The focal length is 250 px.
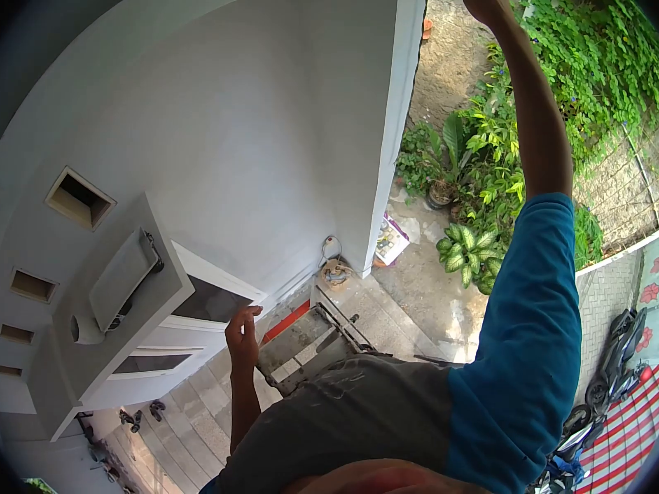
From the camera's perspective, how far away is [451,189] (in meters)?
2.527

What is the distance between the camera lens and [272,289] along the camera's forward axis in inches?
90.30

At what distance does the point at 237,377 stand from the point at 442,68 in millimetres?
2788

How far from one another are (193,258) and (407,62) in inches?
47.64

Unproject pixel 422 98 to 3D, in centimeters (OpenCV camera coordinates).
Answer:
(104.9, -168.0, 236.8)

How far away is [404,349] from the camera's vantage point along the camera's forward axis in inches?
92.43

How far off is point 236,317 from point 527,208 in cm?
53.6

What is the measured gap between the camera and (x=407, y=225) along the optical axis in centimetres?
281.1

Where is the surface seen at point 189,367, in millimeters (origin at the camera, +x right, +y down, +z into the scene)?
(-1436, 1236, 2090)

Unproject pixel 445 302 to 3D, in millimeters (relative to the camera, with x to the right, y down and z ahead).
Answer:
(1288, 620, 2567)

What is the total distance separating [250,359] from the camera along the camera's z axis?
455 mm

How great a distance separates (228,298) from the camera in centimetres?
264.1

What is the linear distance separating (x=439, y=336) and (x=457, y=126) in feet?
7.120

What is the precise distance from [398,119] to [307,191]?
76.2 cm

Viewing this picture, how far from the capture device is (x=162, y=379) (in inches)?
69.92

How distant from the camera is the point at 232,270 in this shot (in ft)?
5.101

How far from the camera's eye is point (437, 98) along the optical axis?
7.305 ft

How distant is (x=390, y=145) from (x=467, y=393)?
32.52 inches

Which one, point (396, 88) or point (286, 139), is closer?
point (396, 88)
